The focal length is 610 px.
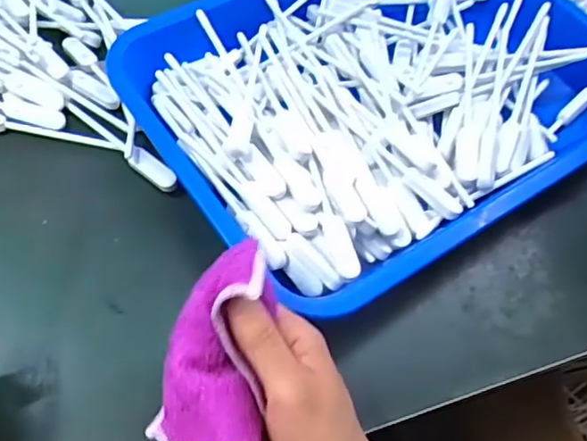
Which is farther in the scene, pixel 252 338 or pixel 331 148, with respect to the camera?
pixel 331 148

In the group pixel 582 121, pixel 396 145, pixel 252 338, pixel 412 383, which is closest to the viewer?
pixel 252 338

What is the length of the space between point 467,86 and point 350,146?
11.0 cm

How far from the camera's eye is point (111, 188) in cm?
42.9

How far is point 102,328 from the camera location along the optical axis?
1.251ft

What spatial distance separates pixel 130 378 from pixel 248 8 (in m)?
0.304

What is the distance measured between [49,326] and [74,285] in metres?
0.031

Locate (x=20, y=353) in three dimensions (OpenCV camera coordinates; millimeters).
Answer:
(-170, 84, 365)

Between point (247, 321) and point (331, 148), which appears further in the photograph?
point (331, 148)

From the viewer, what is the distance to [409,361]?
15.99 inches

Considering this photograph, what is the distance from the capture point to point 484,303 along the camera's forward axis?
433 mm

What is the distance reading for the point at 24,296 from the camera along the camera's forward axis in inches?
14.98

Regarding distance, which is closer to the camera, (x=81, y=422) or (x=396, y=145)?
(x=81, y=422)

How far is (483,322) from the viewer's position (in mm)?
426

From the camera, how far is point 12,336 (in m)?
0.368

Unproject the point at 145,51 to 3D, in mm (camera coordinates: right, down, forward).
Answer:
(-110, -126, 447)

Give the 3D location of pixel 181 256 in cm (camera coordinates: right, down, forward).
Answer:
(-7.6, 2.5, 40.9)

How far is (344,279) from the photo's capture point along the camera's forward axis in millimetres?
390

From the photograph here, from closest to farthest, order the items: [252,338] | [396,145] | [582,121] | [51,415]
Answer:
1. [252,338]
2. [51,415]
3. [396,145]
4. [582,121]

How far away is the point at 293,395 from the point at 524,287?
8.63 inches

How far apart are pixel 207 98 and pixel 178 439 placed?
251 mm

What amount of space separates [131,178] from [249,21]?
0.538 feet

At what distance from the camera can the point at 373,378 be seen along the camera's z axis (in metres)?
0.401
